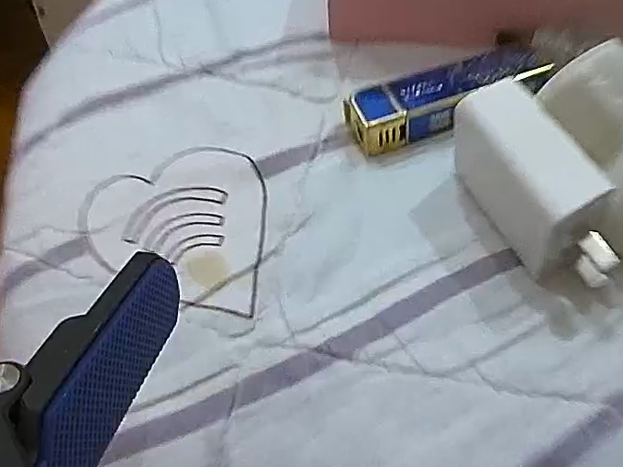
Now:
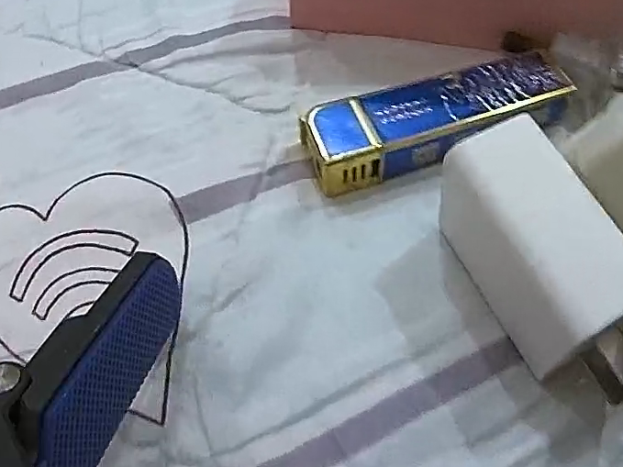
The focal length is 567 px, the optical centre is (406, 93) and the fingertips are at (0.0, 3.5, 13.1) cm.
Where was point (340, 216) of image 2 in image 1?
[379, 169]
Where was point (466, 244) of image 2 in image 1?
[473, 177]
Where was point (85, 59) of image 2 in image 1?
[168, 69]
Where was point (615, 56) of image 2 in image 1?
[581, 41]
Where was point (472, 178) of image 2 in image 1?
[473, 121]
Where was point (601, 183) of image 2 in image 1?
[562, 119]
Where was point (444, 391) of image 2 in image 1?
[464, 283]
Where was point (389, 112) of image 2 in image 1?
[411, 91]
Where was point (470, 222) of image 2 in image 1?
[474, 158]
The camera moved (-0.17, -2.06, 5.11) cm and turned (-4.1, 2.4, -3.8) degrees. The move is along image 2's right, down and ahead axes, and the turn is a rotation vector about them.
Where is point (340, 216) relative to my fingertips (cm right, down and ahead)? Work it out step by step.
In image 1: (379, 169)
Lens distortion: small
Without the rotation = (379, 169) rotated by (4.1, -2.4, 3.8) degrees = (352, 125)
Shift in y = 125 - 216 = -91 px
Pixels from centre = 125 - 93 = 32 px
Depth = (focal length * move down - pixels from centre * move ahead) / shift = (567 * (-2.06) - 32 * 5.11) / (-91) = (-1168.02 - 163.52) / (-91) = -1331.54 / (-91) = 14.6 cm
Right of the camera = (x - centre x) * depth / focal length = (340 - 406) * 14.6 / 567 = -1.7 cm
Down from the camera = (y - centre y) * depth / focal length = (216 - 93) * 14.6 / 567 = 3.2 cm
Offset = (right, down, depth) - fingertips = (-1.7, 3.2, 14.6) - (0.0, 3.5, 13.1) = (-1.7, -0.3, 1.5) cm
Is that point where the fingertips would close? no
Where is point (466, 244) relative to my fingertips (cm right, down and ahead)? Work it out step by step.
In image 1: (473, 177)
Lens distortion: small
Without the rotation = (473, 177) rotated by (4.1, -2.4, 3.8) degrees = (444, 139)
Shift in y = 139 - 244 = -105 px
Pixels from centre = 139 - 93 = 46 px
Depth = (focal length * move down - pixels from centre * move ahead) / shift = (567 * (-2.06) - 46 * 5.11) / (-105) = (-1168.02 - 235.06) / (-105) = -1403.08 / (-105) = 13.4 cm
Right of the camera = (x - centre x) * depth / focal length = (466 - 406) * 13.4 / 567 = 1.4 cm
Down from the camera = (y - centre y) * depth / focal length = (244 - 93) * 13.4 / 567 = 3.6 cm
Offset = (right, down, depth) - fingertips = (1.4, 3.6, 13.4) - (0.0, 3.5, 13.1) = (1.4, 0.1, 0.3) cm
Is that point where the fingertips would close? yes
